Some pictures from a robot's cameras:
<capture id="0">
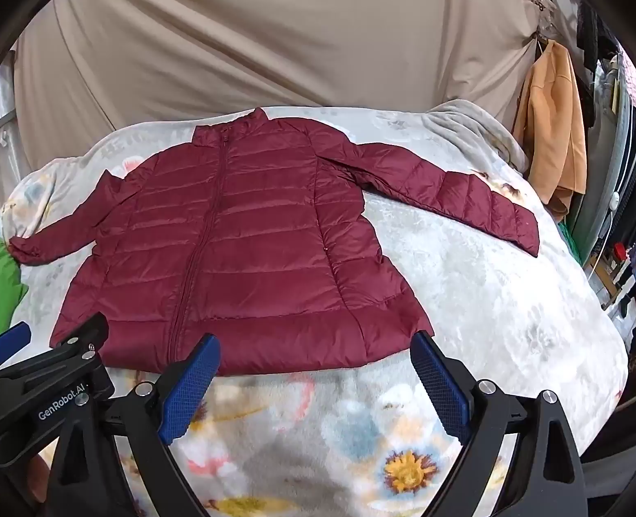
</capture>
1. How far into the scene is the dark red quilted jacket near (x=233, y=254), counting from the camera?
0.329 metres.
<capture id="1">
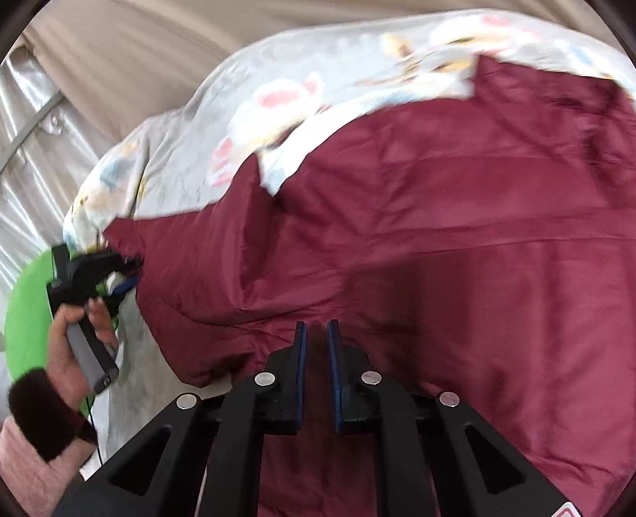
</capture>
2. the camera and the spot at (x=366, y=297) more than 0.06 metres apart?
Yep.
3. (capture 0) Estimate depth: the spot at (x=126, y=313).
0.262 metres.
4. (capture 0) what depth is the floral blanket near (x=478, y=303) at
0.311 metres.
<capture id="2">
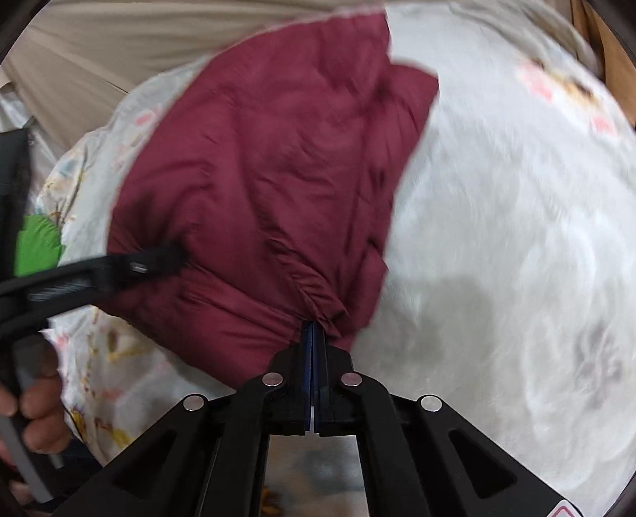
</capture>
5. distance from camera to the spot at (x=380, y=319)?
0.168 metres.
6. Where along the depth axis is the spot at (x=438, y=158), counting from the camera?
0.184 metres.
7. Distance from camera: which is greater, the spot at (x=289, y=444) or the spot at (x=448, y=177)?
The spot at (x=448, y=177).
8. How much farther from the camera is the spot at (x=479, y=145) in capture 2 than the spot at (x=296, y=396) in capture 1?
0.100 metres.
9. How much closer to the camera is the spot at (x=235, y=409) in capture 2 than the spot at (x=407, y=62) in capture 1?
0.183 metres.
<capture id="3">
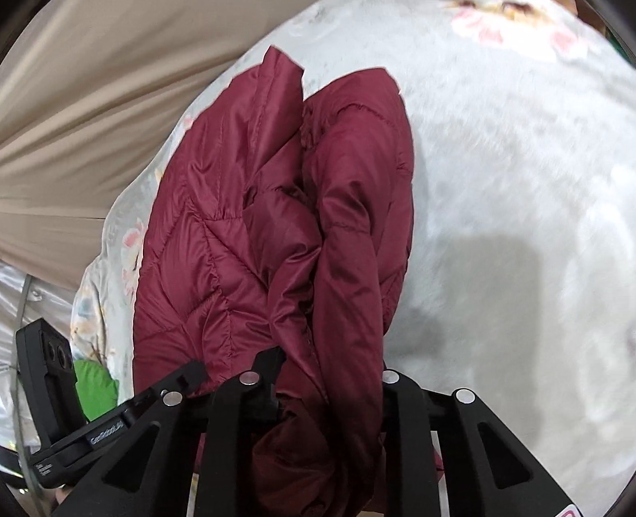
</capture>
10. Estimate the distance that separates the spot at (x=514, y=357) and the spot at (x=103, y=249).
1.089 metres.
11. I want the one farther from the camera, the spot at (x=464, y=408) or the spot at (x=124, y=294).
The spot at (x=124, y=294).
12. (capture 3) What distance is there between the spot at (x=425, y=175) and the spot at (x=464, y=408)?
0.196 metres.
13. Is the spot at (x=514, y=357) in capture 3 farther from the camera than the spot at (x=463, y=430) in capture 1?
Yep.
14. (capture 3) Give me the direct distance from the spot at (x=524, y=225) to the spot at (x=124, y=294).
0.957 metres.
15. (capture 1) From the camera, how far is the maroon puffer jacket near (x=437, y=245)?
0.136 metres.
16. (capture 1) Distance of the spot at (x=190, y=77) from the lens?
0.382 metres.
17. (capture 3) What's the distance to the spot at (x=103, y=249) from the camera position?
0.677 metres.
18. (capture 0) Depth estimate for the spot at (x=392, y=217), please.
0.403 metres.
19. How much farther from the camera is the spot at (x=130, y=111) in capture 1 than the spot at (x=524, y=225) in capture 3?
0.268 metres.
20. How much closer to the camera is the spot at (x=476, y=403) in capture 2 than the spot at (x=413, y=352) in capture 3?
0.063 metres.
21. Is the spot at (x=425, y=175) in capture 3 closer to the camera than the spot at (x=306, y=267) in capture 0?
Yep.
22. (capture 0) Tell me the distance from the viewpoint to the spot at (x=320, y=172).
0.453 metres.
